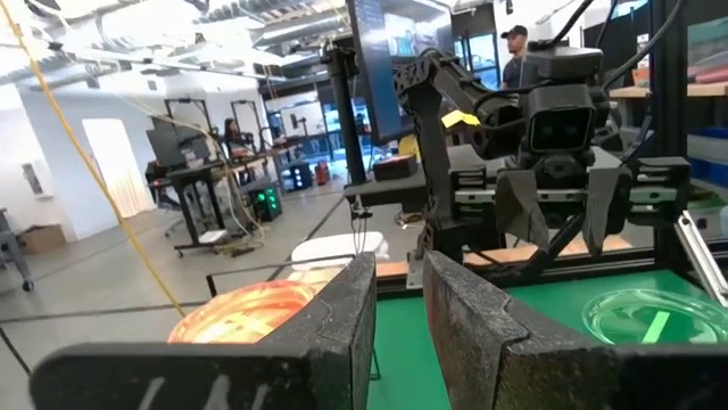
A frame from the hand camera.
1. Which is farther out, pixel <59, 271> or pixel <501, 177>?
pixel <59, 271>
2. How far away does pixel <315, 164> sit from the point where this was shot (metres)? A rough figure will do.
5.5
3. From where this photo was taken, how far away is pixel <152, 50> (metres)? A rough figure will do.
4.8
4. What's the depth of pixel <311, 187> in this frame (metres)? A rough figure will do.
5.7
